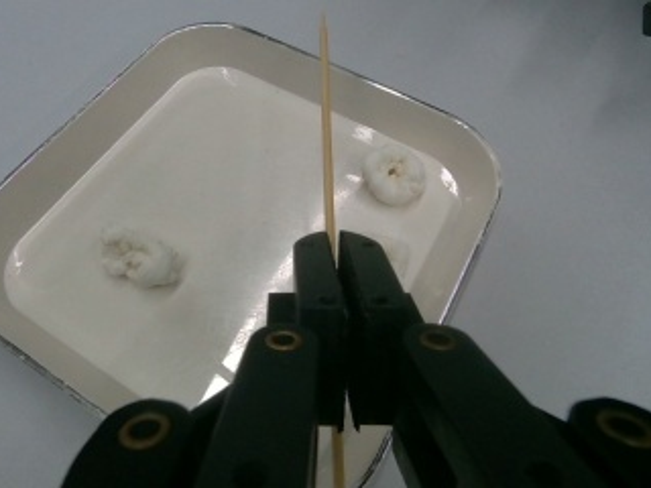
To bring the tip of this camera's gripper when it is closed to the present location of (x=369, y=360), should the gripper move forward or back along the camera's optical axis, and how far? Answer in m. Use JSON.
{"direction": "back", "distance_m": 0.038}

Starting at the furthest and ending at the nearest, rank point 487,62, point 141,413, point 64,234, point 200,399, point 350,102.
point 487,62 > point 350,102 > point 64,234 > point 200,399 > point 141,413

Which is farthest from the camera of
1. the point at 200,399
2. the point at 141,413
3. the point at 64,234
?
the point at 64,234

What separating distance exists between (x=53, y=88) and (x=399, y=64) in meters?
0.159

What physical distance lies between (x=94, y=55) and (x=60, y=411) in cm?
15.9

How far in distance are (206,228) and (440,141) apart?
3.83 inches

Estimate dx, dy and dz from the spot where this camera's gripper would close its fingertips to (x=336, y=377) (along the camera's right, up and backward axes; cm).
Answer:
(0.2, -1.6, 3.6)

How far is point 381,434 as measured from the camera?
4.52 inches

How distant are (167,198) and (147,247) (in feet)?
0.095

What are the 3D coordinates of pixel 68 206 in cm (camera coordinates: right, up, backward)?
(-9.8, 1.4, -16.0)

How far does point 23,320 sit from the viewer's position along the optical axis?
0.447 feet

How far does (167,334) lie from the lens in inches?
5.60

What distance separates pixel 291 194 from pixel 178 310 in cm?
6.1

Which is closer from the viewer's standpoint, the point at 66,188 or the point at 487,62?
the point at 66,188

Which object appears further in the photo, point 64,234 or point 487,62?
point 487,62

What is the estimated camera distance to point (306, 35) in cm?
21.7

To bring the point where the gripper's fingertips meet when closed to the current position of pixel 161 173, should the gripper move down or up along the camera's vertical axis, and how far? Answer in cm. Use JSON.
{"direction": "up", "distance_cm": 3.5}

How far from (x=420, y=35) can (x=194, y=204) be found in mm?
142

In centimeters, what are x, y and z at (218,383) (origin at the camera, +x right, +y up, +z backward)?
(-3.4, -4.4, -13.7)

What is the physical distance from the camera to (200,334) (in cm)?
14.3

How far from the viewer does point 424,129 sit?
0.179 meters

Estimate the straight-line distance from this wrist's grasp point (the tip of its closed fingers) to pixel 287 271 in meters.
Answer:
0.044

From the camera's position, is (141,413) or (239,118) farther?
(239,118)

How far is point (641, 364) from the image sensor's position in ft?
0.509

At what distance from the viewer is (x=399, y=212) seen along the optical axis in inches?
6.73

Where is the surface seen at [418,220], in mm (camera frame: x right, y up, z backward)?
(34, 9, -170)

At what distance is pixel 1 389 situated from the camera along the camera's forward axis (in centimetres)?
13.1
